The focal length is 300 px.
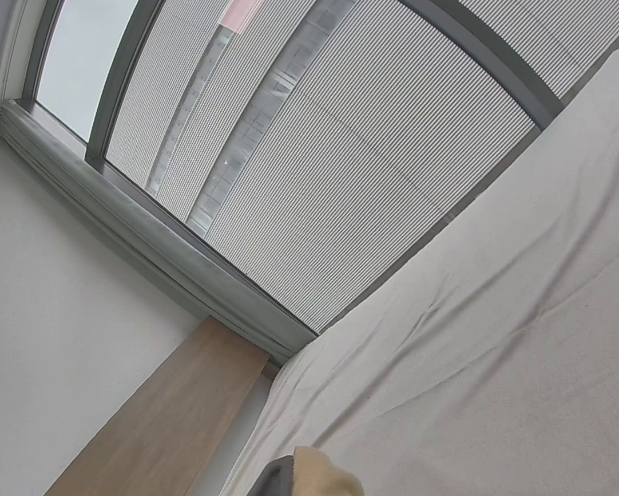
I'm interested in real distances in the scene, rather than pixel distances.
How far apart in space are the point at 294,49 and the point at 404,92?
450mm

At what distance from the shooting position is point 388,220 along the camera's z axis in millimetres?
1193

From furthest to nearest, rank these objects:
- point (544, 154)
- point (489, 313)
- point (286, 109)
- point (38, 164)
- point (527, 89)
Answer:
point (38, 164) > point (286, 109) > point (527, 89) > point (544, 154) > point (489, 313)

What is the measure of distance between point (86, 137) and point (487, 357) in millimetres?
2145

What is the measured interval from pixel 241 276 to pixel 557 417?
1391 millimetres

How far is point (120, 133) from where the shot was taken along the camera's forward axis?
1.424 m

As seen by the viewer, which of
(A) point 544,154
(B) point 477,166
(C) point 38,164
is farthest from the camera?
(C) point 38,164

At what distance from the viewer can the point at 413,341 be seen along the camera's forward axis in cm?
61.5

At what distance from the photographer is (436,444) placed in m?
0.347

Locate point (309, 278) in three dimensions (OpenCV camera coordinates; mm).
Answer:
(2, 137, 1373)

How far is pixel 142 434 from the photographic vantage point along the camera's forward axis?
0.835 meters

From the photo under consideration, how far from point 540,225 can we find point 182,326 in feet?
4.880

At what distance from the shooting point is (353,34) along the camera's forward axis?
1.016m

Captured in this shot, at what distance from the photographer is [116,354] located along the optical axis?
1063 mm

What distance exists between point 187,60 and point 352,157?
0.860 m

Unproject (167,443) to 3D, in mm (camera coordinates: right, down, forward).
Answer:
(-523, 694, 857)

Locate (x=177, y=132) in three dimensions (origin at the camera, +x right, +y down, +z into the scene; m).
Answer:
(-0.619, -0.570, 1.335)

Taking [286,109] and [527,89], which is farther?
[286,109]

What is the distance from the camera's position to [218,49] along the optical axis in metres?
1.150

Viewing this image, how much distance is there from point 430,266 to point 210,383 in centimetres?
100.6

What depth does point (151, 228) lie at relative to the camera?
132.9 centimetres

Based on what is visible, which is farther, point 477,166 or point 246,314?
point 246,314

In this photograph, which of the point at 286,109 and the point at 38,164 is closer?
the point at 286,109
